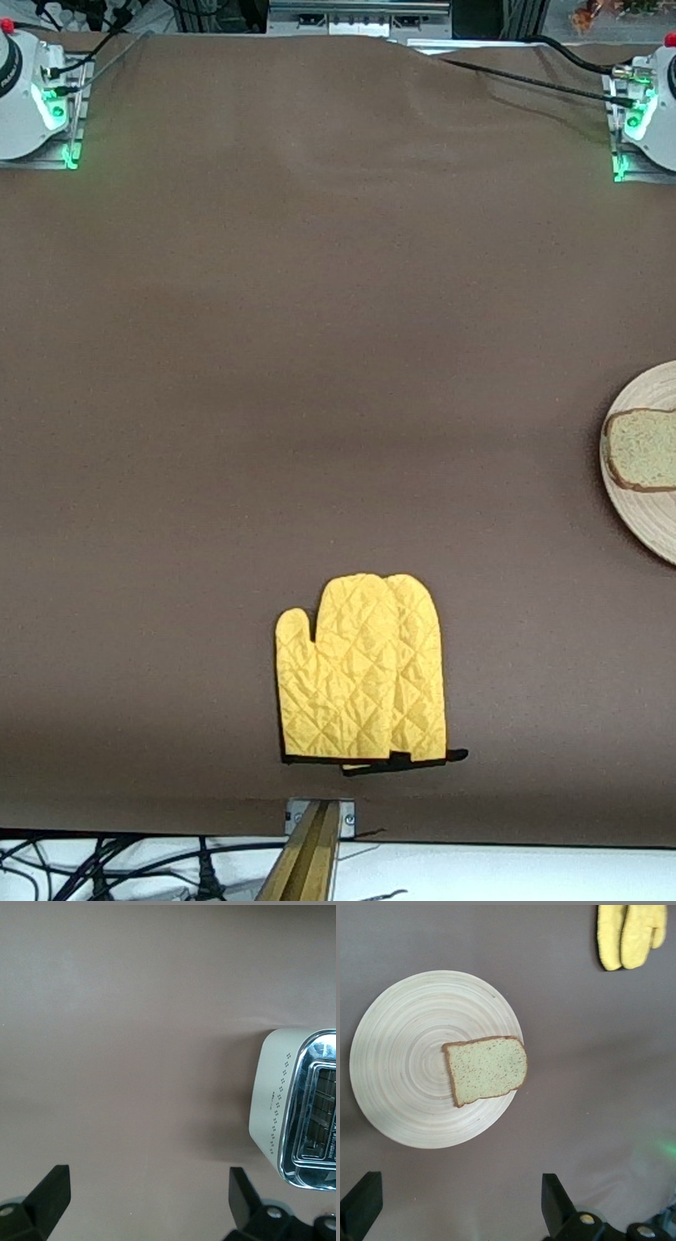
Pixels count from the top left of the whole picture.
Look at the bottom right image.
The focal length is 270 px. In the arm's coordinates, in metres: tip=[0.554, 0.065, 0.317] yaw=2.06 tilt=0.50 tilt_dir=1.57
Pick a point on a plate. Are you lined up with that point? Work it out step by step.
Plate: pixel (404, 1066)
Where the gripper would land: (389, 1063)
Gap right in the image ≈ 0.023 m
Gap up in the image ≈ -0.009 m
Image right, in the arm's axes = (cos(yaw), sin(yaw)) = (cos(2.06), sin(2.06)) = (-0.470, 0.883)
Image up, in the arm's axes = (-sin(yaw), cos(yaw)) = (-0.883, -0.470)
Move = gap right × image right + gap up × image up = 0.023 × (-0.470, 0.883) + (-0.009) × (-0.883, -0.470) = (-0.003, 0.025) m
Target = tip + move = (0.554, 0.065) + (-0.003, 0.025) = (0.551, 0.090) m
Distance to move = √((-0.003)² + 0.025²) = 0.025 m
Lined up (within 0.02 m)? 0.025 ≥ 0.02, so no
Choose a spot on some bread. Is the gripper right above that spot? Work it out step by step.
Bread: pixel (485, 1070)
Where the gripper would land: (389, 1063)
Gap right in the image ≈ 0.158 m
Gap up in the image ≈ -0.030 m
Image right, in the arm's axes = (cos(yaw), sin(yaw)) = (cos(2.06), sin(2.06)) = (-0.470, 0.883)
Image up, in the arm's axes = (-sin(yaw), cos(yaw)) = (-0.883, -0.470)
Move = gap right × image right + gap up × image up = 0.158 × (-0.470, 0.883) + (-0.030) × (-0.883, -0.470) = (-0.048, 0.154) m
Target = tip + move = (0.554, 0.065) + (-0.048, 0.154) = (0.506, 0.219) m
Distance to move = √((-0.048)² + 0.154²) = 0.161 m
Lined up (within 0.02 m)? 0.161 ≥ 0.02, so no
